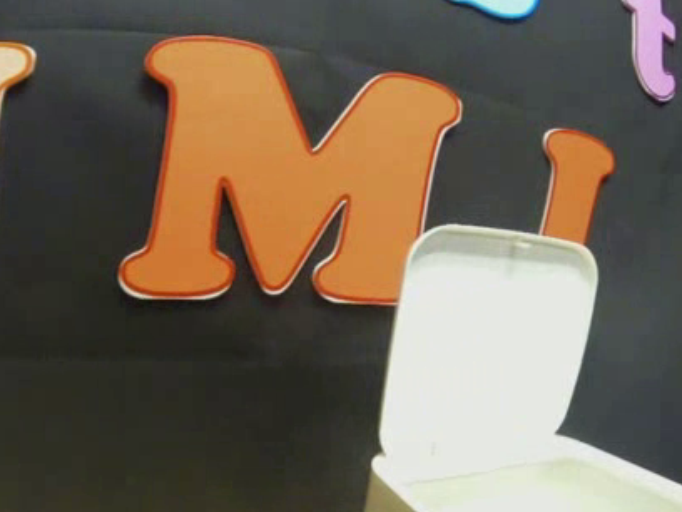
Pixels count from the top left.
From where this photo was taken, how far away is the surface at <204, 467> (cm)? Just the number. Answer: 56.7
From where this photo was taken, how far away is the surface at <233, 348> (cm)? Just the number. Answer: 56.9
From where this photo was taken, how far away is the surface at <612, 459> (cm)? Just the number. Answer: 37.8
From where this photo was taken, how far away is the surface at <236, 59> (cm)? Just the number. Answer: 52.8
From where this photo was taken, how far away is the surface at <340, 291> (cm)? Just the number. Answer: 61.4
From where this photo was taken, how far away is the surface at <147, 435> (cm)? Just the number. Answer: 53.5
